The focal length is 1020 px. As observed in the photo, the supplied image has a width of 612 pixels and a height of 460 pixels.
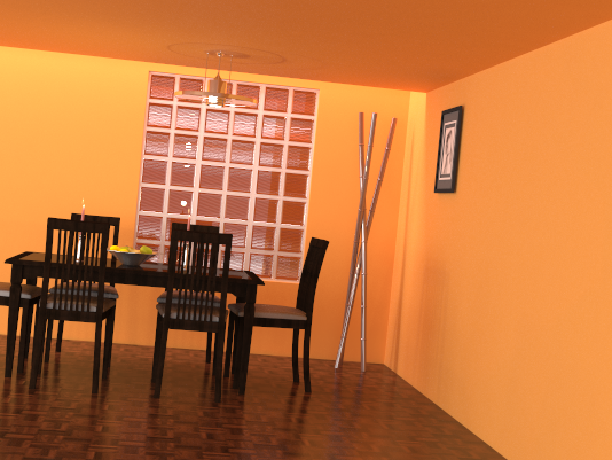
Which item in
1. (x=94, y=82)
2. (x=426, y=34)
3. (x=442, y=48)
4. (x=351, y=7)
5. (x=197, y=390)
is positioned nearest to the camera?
(x=351, y=7)

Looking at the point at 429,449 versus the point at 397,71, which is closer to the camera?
the point at 429,449

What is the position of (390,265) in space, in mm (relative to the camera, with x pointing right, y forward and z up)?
(543, 6576, -229)

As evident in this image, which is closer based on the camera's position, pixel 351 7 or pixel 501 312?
pixel 351 7

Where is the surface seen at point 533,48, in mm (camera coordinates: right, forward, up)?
(960, 4313, 765)

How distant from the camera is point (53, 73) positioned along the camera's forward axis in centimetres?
624

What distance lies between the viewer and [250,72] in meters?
5.96

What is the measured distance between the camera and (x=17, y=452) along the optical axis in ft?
11.7

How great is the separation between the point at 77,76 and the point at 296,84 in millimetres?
1367

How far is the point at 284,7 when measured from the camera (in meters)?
3.91

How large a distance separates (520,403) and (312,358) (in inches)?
100

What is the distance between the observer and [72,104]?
627cm

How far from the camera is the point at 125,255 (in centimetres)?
517

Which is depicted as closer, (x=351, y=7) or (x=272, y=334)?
(x=351, y=7)

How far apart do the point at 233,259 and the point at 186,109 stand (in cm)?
99

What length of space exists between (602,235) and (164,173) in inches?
136

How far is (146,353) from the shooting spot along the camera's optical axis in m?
6.05

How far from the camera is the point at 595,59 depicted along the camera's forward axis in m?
3.70

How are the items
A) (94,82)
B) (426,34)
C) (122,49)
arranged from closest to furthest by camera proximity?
1. (426,34)
2. (122,49)
3. (94,82)

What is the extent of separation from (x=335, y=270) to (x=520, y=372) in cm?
249

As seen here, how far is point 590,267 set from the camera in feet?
11.7

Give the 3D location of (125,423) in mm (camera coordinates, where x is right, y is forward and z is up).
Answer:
(-744, 4172, -798)

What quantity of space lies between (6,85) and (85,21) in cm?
176
